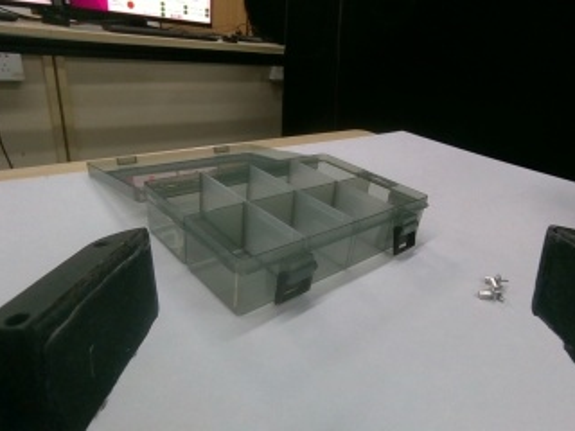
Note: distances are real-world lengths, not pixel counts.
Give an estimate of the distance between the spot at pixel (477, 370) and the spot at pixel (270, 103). It comes to 185.6 centimetres.
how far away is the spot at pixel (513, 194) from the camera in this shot It's about 48.1 centimetres away.
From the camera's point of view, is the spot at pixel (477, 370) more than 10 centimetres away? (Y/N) Y
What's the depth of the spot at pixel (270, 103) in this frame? Approximately 194.1 centimetres.
